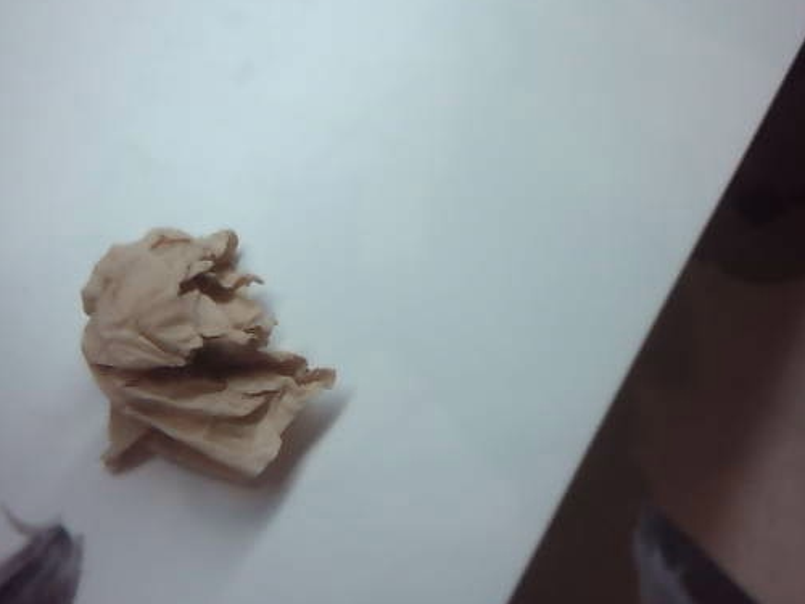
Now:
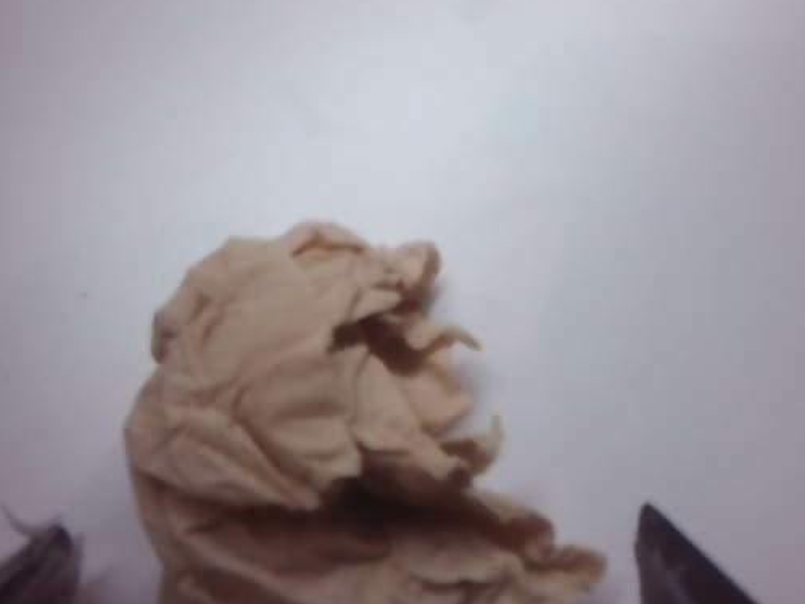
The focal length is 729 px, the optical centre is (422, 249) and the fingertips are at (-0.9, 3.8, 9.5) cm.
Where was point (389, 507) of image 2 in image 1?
[223, 367]
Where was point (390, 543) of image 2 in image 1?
[226, 382]
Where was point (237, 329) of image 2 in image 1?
[129, 290]
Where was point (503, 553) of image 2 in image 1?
[283, 376]
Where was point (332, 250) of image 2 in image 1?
[172, 243]
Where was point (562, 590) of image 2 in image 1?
[314, 388]
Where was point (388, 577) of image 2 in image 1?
[227, 394]
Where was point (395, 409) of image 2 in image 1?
[218, 318]
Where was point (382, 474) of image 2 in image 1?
[214, 347]
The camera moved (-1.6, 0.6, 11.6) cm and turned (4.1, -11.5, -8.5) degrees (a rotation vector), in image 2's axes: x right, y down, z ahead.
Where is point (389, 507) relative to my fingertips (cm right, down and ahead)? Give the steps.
In image 1: (223, 367)
Lens distortion: small
With the camera's turn undone = (223, 367) rotated by (-4.1, 11.5, 8.5) degrees = (353, 396)
Parallax in y = 396 − 507 = -111 px
Pixels from centre = 396 − 249 = 147 px
Depth = (focal length × move down − pixels from centre × move ahead) ÷ parallax = (729 × 0.6 − 147 × 11.6) ÷ (-111) = (437.4 − 1705.2) ÷ (-111) = -1267.8 ÷ (-111) = 11.4 cm
Right of the camera = (x − centre x) × depth ÷ focal length = (389 − 422) × 11.4 ÷ 729 = -0.5 cm
Down from the camera = (y − centre y) × depth ÷ focal length = (507 − 249) × 11.4 ÷ 729 = 4.0 cm
Offset = (right, down, depth) − fingertips = (-0.5, 4.0, 11.4) − (-0.9, 3.8, 9.5) = (0.4, 0.2, 1.9) cm
Would the fingertips close on that exact spot? no
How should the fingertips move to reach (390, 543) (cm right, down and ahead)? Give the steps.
In image 1: (226, 382)
Lens distortion: small
With the camera's turn undone = (226, 382) rotated by (-4.1, 11.5, 8.5) degrees = (354, 412)
Parallax in y = 412 − 543 = -131 px
Pixels from centre = 412 − 249 = 163 px
Depth = (focal length × move down − pixels from centre × move ahead) ÷ parallax = (729 × 0.6 − 163 × 11.6) ÷ (-131) = (437.4 − 1890.8) ÷ (-131) = -1453.4 ÷ (-131) = 11.1 cm
Right of the camera = (x − centre x) × depth ÷ focal length = (390 − 422) × 11.1 ÷ 729 = -0.5 cm
Down from the camera = (y − centre y) × depth ÷ focal length = (543 − 249) × 11.1 ÷ 729 = 4.5 cm
Offset = (right, down, depth) − fingertips = (-0.5, 4.5, 11.1) − (-0.9, 3.8, 9.5) = (0.4, 0.7, 1.6) cm
Would the fingertips close on that exact spot? maybe
